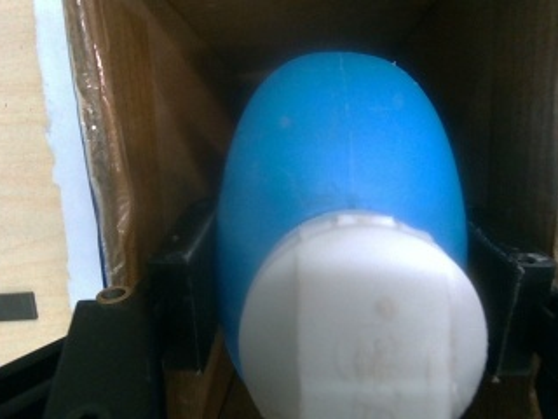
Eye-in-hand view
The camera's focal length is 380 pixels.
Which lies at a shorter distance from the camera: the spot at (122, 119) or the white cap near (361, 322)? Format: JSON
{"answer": "white cap near (361, 322)"}
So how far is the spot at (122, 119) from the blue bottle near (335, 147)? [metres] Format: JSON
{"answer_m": 0.049}
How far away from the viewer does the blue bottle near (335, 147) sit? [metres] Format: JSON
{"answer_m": 0.072}
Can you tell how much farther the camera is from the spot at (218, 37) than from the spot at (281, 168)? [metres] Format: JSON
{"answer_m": 0.074}
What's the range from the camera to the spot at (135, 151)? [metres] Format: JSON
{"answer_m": 0.093}
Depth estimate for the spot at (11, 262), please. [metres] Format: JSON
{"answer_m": 0.283}
